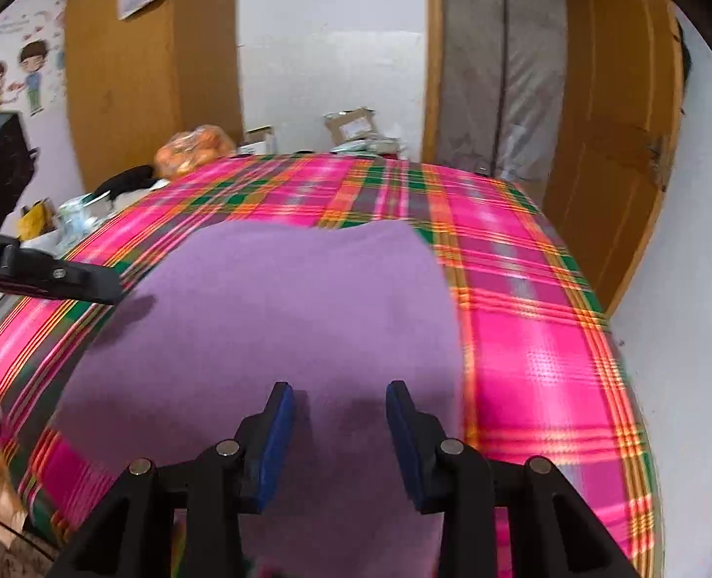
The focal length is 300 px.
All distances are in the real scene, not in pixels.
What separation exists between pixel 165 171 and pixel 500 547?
1.15 metres

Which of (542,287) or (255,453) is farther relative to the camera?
(542,287)

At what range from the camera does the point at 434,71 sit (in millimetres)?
1126

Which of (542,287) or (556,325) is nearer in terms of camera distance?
(556,325)

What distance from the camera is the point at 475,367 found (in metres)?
0.19

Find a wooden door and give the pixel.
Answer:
(625,172)

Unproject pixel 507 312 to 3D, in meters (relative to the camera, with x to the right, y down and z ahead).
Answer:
(0.132, 0.019, 0.238)

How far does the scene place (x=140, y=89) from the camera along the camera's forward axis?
793 mm

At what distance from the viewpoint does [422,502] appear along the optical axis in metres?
0.06

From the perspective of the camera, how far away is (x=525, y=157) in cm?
151.7

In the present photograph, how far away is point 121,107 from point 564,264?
5.144ft

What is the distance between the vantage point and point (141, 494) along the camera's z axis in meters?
0.05

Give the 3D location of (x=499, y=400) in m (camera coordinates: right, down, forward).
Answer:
(0.094, 0.070, 0.170)

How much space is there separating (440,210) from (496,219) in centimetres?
8.7

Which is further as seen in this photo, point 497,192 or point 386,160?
point 386,160

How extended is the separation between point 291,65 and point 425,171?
3.890 feet

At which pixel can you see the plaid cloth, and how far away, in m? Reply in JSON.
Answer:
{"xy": [541, 339], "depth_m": 0.214}

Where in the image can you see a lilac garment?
(285,329)

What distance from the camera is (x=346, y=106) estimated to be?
51.70 inches

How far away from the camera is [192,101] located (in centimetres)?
95.2
